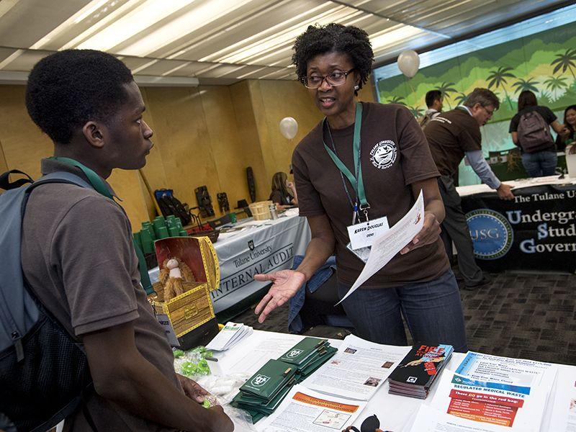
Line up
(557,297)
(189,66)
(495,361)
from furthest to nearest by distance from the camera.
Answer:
(189,66), (557,297), (495,361)

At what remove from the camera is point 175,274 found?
2.22 metres

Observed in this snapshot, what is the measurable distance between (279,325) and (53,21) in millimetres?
3249

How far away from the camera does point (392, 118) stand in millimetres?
1506

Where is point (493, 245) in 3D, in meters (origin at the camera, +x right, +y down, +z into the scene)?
(1.93, 0.28, 4.03)

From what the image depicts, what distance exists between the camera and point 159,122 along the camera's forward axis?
7203 mm

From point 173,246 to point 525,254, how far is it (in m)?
3.20

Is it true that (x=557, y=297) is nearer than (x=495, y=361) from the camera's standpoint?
No

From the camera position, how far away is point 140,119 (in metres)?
0.99

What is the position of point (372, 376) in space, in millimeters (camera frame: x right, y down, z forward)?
(257, 486, 1305)

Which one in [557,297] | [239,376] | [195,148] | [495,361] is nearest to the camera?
[495,361]

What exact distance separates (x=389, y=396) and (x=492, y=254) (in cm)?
329

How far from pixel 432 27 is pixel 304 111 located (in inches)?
132

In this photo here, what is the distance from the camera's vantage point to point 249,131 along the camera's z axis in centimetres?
844

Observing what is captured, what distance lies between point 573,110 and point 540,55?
1.25 meters

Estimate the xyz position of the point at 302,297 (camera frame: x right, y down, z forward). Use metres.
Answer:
(0.08, 0.45, 2.37)

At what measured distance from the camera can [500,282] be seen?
3838mm

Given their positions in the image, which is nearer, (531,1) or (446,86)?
(531,1)

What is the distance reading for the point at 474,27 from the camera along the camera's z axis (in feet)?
24.2

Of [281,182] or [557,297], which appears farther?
[281,182]

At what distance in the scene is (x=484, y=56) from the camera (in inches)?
301

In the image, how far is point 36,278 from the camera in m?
0.74

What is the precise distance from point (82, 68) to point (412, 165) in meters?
1.03
